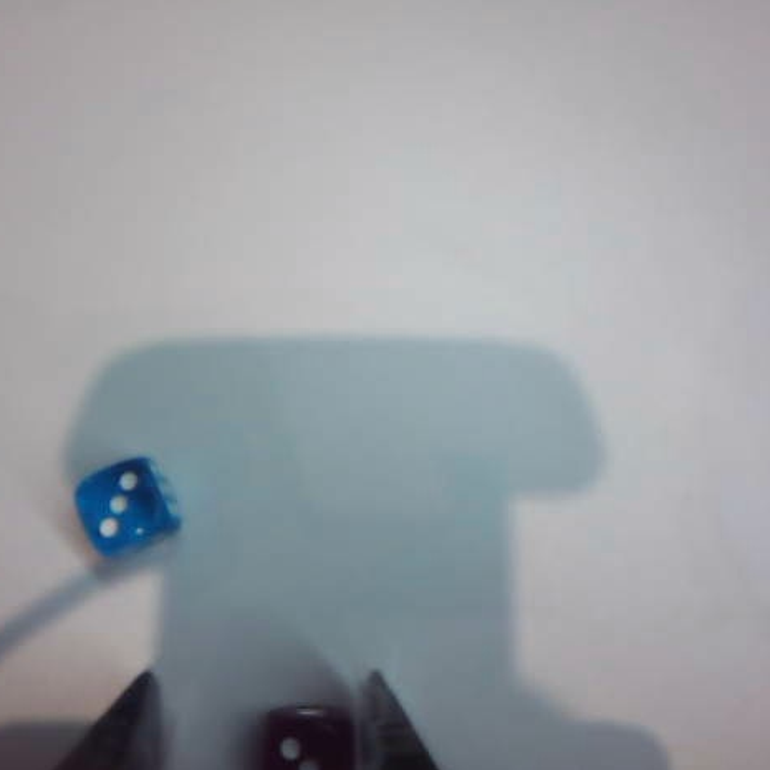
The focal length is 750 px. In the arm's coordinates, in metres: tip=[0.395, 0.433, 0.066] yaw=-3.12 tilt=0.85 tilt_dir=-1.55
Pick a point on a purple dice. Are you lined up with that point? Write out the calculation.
Purple dice: pixel (302, 741)
Going straight down, the gripper lands at: (273, 662)
Error right in the image ≈ 0.005 m
Error up in the image ≈ -0.009 m
Image right, in the arm's axes = (cos(yaw), sin(yaw)) = (cos(-3.12), sin(-3.12)) = (-1.000, -0.022)
Image up, in the arm's axes = (-sin(yaw), cos(yaw)) = (0.022, -1.000)
Move = error right * image right + error up * image up = 0.005 * (-1.000, -0.022) + (-0.009) * (0.022, -1.000) = (-0.005, 0.009) m
New position = tip + move = (0.395, 0.433) + (-0.005, 0.009) = (0.390, 0.442) m
Length of the move = sqrt((-0.005)^2 + 0.009^2) = 0.010 m
Lined up (within 0.02 m)? 0.010 < 0.02, so yes
